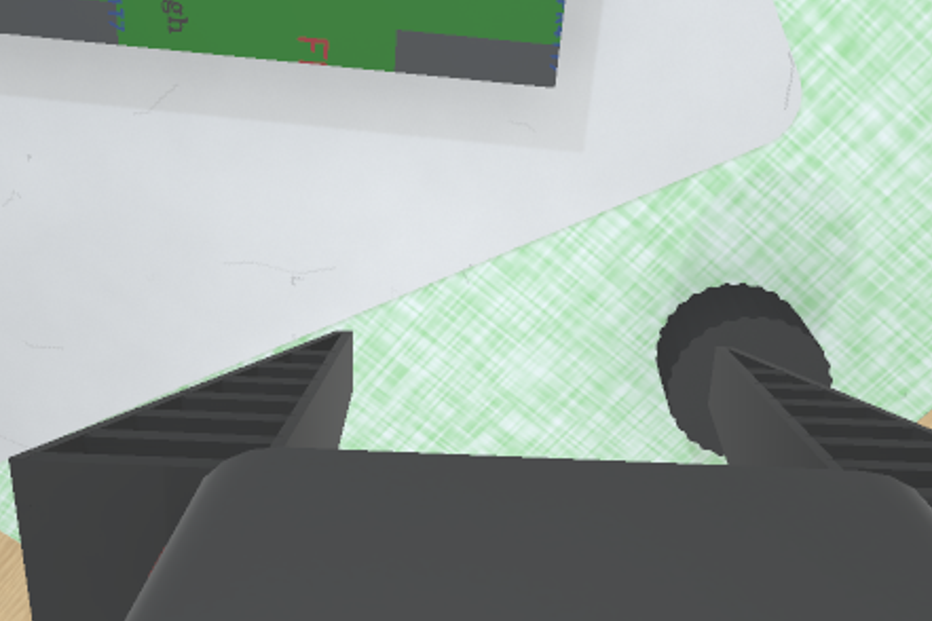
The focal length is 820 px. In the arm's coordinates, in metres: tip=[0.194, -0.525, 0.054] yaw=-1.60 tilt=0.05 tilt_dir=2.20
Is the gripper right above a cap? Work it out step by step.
Cap: at (738, 326)
Spot straight below the gripper: (531, 217)
Offset right in the image ~ 0.055 m
Offset up in the image ~ -0.020 m
Image right, in the arm's axes = (cos(yaw), sin(yaw)) = (cos(-1.60), sin(-1.60)) = (-0.029, -1.000)
Image up, in the arm's axes = (-sin(yaw), cos(yaw)) = (1.000, -0.029)
Move = offset right * image right + offset up * image up = 0.055 * (-0.029, -1.000) + (-0.020) * (1.000, -0.029) = (-0.022, -0.054) m
Target = tip + move = (0.194, -0.525) + (-0.022, -0.054) = (0.172, -0.579) m
Distance to move = sqrt((-0.022)**2 + (-0.054)**2) = 0.058 m
Lined up (within 0.02 m)? 0.058 >= 0.02, so no
